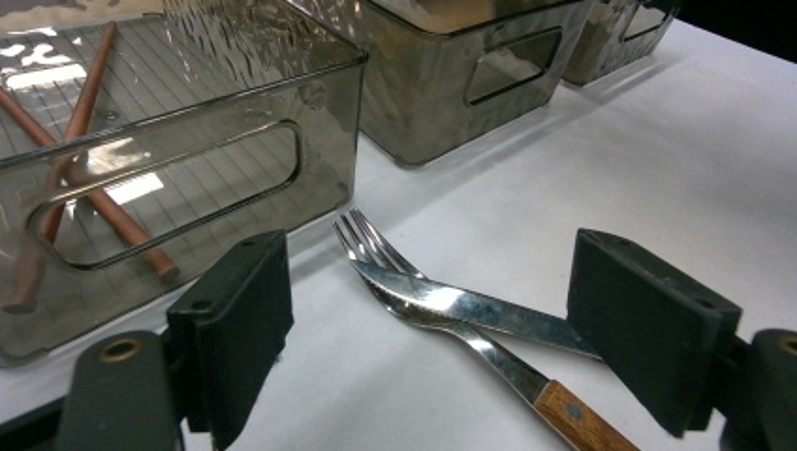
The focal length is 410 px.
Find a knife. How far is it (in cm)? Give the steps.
Location: (467, 305)
Edges: (473, 322), (481, 293)
Span in pixels = √((481 - 473)² + (322 - 293)²) = 30 px
Real span ≈ 1.3 cm
Distance from the camera = focal length × real span / span in pixels = 410 × 1.3 / 30 = 17.8 cm
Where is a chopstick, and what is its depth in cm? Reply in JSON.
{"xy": [31, 262], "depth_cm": 11.4}
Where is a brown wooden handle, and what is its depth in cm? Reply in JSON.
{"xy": [585, 429], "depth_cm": 13.4}
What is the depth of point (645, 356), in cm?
7.5
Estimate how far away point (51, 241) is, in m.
0.115
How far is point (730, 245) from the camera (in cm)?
22.4
